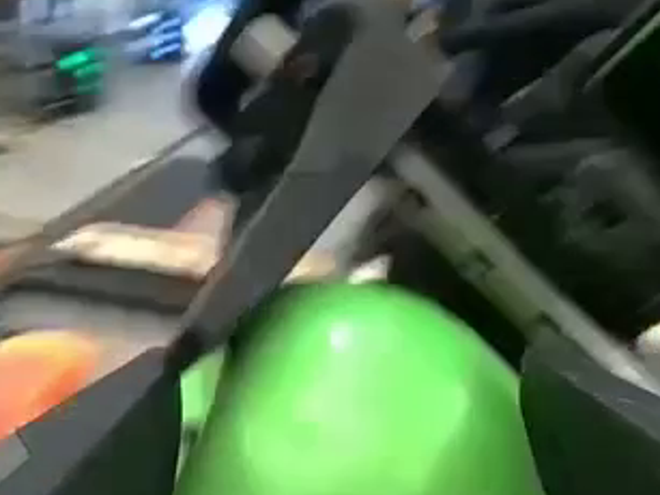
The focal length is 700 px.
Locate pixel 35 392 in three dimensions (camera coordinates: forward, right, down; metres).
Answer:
(0.400, -0.175, 0.086)

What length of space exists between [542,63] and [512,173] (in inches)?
2.67

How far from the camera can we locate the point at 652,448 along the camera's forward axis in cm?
7.6

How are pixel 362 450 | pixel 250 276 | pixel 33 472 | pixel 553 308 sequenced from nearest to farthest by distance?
pixel 33 472 < pixel 362 450 < pixel 250 276 < pixel 553 308

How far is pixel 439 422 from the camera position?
8.9 centimetres

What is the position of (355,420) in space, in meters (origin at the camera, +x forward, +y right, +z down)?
(0.088, 0.003, 0.022)

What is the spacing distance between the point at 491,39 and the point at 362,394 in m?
0.150

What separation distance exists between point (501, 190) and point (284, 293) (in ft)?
0.227

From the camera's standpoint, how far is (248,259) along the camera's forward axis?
119 millimetres

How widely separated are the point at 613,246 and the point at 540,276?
0.018 m

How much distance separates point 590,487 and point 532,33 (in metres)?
0.154

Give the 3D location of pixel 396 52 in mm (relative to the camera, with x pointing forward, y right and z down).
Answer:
(140, 13, -39)

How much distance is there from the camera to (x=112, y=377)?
0.093 meters

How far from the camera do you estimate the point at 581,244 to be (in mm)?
165

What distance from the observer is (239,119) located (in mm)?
183

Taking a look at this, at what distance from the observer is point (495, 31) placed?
0.208 m

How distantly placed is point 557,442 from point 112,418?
0.059 m

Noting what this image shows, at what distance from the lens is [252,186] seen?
17.7 cm

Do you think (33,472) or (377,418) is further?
(377,418)

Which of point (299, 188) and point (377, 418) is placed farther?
point (299, 188)

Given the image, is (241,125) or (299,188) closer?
(299,188)

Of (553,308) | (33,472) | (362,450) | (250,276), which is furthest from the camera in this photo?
(553,308)

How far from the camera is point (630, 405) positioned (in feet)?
0.276
